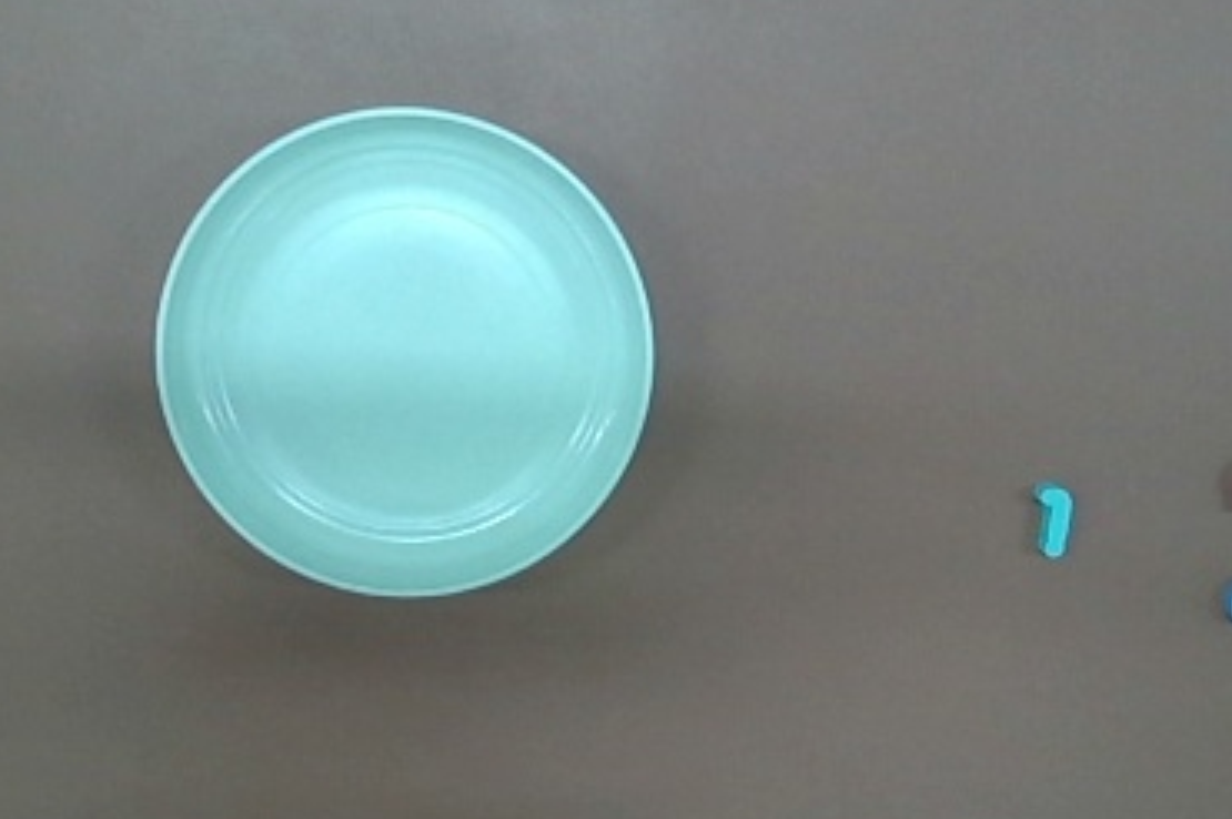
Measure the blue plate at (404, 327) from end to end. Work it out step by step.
Physical span ≈ 19.6 cm
Edge pixels: (158, 351), (650, 351)
Apparent span = 650 - 158 = 492 px
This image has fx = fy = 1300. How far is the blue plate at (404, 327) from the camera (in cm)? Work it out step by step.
Distance from the camera = focal length × physical span / apparent span = 1300 × 19.6 / 492 = 51.8 cm
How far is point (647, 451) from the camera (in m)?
0.56
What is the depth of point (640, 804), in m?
0.60
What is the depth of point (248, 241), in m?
0.51
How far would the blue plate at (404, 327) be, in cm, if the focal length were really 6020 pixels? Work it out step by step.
Distance from the camera = focal length × physical span / apparent span = 6020 × 19.6 / 492 = 239.8 cm
